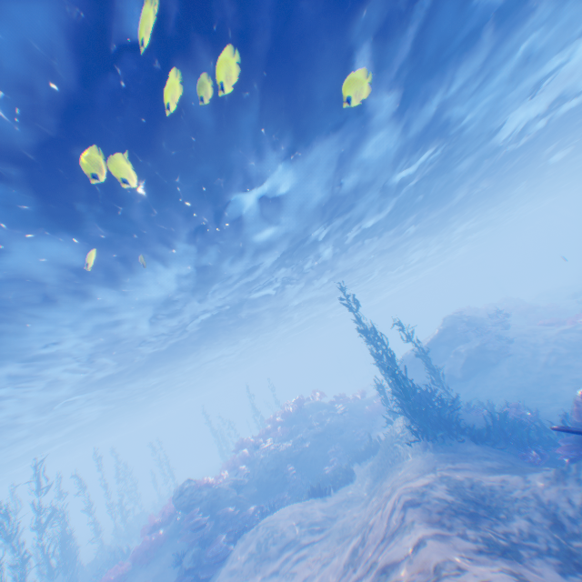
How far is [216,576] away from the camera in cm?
1071

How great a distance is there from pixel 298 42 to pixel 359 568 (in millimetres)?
11629

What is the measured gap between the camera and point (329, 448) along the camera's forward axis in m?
19.2

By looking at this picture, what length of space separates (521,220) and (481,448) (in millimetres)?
64460

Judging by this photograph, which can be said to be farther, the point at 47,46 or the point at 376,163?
the point at 376,163

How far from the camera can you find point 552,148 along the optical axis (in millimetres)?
24203

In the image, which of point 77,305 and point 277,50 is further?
point 77,305

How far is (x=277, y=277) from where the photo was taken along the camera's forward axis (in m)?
21.2

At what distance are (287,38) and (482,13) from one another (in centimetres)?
659

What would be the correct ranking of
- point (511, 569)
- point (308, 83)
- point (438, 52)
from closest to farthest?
point (511, 569) → point (308, 83) → point (438, 52)

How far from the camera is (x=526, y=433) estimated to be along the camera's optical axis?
1009cm

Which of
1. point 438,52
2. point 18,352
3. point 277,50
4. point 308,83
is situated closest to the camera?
point 277,50

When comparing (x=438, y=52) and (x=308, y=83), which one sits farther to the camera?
(x=438, y=52)

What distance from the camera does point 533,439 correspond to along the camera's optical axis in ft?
34.1

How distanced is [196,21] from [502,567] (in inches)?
412

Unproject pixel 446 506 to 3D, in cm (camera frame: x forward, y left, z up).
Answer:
(573, -307, -425)

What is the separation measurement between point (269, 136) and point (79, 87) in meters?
4.95

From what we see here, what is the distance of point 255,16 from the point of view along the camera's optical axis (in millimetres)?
6117

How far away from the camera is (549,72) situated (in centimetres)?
1342

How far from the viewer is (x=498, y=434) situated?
11.0 meters

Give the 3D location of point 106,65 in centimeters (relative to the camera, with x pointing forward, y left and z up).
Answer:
(570, 361, 441)

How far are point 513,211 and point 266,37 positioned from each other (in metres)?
49.8

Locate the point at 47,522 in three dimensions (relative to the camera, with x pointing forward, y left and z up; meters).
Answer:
(16.55, 13.83, -13.16)
